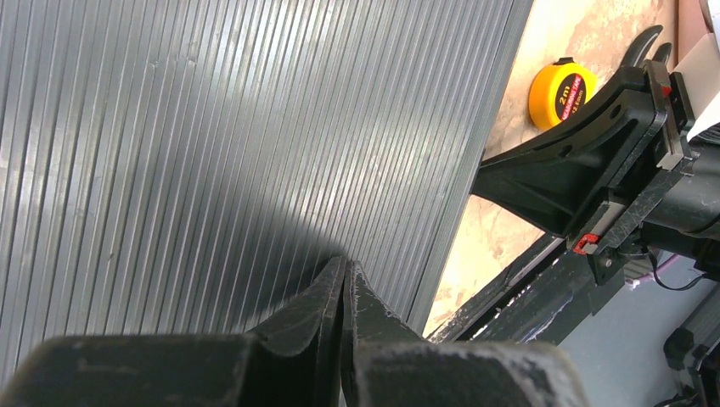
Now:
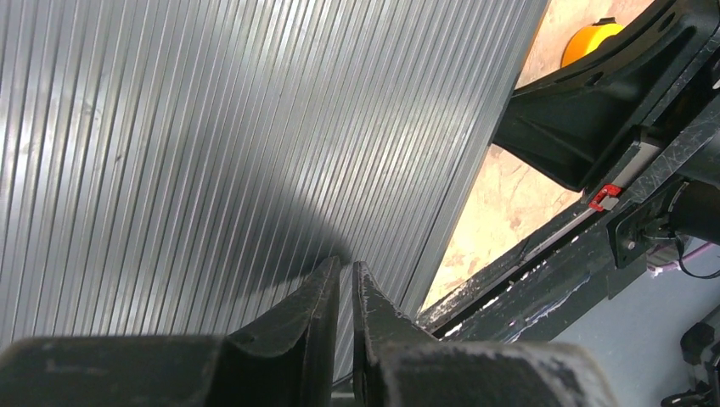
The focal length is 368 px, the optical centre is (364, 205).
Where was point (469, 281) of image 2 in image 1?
[458, 311]
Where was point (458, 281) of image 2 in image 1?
[447, 313]
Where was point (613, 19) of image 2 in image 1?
[571, 59]
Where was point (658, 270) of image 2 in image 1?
[635, 282]
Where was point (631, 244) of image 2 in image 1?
[608, 262]
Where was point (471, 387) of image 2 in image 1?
on the gripper
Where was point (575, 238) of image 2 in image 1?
[555, 261]
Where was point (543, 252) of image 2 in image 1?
[527, 276]
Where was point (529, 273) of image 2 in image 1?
[515, 298]
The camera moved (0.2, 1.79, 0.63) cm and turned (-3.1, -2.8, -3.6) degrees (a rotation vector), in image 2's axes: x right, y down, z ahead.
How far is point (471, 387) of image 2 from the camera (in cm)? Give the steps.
In image 1: it moves with the camera, so can't triangulate
Estimated depth ≈ 3.0 cm
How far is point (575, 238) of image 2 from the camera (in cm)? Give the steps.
In image 1: (555, 261)
Lens distortion: small
Corrected for the turn = (555, 261) rotated by (3.1, 2.8, 3.6) degrees = (573, 255)
Shift in y = 255 - 238 = 17 px
Pixels from centre = 255 - 205 = 50 px
Depth = (focal length * move down - pixels from centre * move ahead) / shift = (368 * 1.79 - 50 * 0.63) / 17 = (658.72 - 31.5) / 17 = 627.22 / 17 = 36.9 cm
